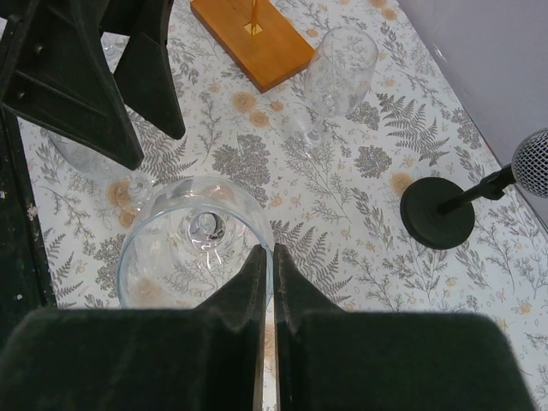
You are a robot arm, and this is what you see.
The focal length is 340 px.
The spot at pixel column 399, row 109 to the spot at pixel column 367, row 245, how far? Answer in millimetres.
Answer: 251 mm.
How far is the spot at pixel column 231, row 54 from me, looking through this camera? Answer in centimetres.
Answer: 56.3 cm.
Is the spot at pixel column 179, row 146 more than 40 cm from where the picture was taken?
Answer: Yes.
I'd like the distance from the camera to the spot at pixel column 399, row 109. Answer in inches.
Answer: 22.7 in.
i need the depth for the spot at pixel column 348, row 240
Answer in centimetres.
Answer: 49.5 cm.
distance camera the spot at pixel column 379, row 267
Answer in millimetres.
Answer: 488 mm.
